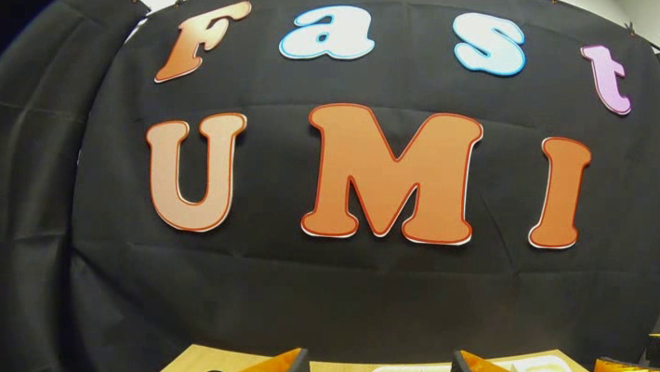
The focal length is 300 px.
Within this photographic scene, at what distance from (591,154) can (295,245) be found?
0.832 metres

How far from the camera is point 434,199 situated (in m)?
0.623

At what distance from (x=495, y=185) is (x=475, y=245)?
0.554 ft

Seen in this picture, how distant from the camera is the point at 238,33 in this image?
739 millimetres

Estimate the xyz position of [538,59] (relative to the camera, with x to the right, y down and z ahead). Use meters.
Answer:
(0.546, -0.444, 0.619)

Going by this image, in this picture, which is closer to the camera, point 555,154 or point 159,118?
point 555,154

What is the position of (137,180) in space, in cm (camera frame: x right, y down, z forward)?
(-57.6, -4.8, 75.5)

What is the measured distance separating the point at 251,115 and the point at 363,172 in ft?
1.052

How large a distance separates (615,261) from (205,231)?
115.9 centimetres

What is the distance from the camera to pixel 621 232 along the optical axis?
0.543 meters

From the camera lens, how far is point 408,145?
2.105ft

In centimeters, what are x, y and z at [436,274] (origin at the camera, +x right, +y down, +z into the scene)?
(24.3, 22.8, 62.0)

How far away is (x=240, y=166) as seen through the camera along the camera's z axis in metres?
0.697

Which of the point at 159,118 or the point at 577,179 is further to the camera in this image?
the point at 159,118

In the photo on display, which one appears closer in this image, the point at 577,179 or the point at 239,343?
the point at 577,179

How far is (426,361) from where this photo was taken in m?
0.621

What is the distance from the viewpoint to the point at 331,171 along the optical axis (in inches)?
25.96

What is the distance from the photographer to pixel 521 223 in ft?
1.954

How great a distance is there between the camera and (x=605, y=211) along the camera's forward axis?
1.832ft

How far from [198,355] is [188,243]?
14.61 inches

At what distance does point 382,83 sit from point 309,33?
26.6cm
